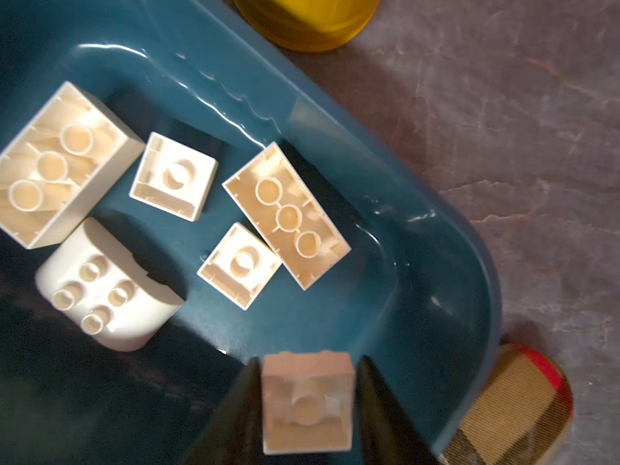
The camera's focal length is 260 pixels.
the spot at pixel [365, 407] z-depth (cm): 7.4
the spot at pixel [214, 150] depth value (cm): 14.1
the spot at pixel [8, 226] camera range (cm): 11.1
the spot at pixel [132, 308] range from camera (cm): 12.8
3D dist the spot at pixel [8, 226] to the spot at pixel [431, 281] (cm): 19.8
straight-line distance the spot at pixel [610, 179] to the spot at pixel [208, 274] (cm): 28.0
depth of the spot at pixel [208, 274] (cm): 13.7
